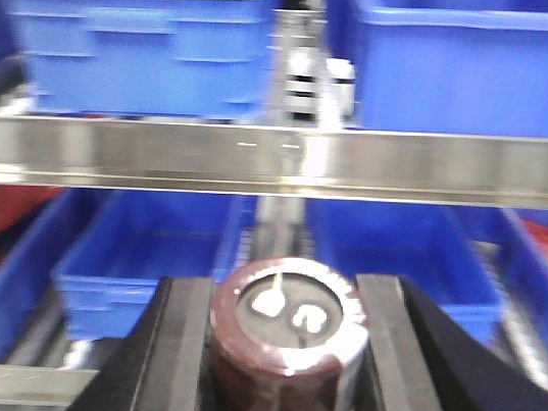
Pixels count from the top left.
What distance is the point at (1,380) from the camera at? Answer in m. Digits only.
1.002
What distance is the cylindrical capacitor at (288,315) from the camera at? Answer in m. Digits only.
0.099
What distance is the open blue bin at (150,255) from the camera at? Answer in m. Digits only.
1.058
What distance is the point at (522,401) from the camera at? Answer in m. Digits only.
0.072
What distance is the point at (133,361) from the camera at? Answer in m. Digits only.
0.088
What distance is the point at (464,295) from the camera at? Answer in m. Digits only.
0.970
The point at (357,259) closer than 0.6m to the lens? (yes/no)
no
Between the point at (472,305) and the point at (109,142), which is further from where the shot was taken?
point at (472,305)
